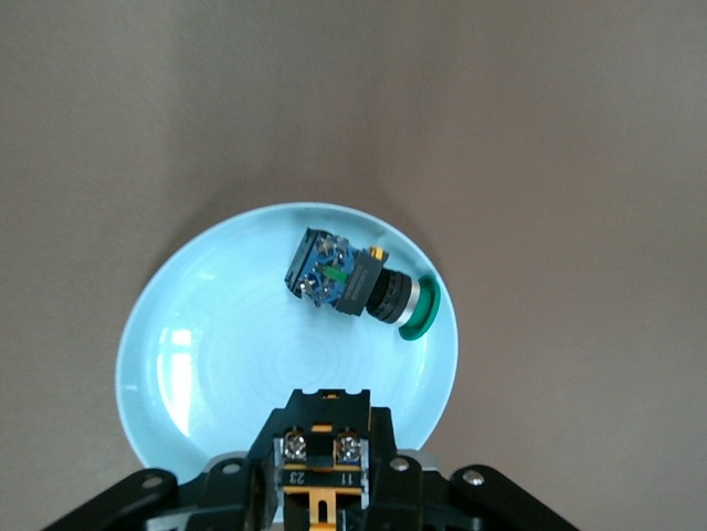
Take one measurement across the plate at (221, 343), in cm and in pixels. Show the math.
Actual size ~ 17.6 cm
Edge pixels: (116, 358), (453, 312)
Apparent size = sqrt((453 - 116)**2 + (358 - 312)**2) = 340 px
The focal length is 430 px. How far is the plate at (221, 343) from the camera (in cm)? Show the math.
Distance from the camera = focal length * actual size / apparent size = 430 * 17.6 / 340 = 22.3 cm
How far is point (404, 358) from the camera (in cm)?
26.6
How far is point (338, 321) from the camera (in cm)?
24.8
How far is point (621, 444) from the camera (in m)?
0.345
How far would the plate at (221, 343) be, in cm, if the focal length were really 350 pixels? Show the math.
Distance from the camera = focal length * actual size / apparent size = 350 * 17.6 / 340 = 18.1 cm
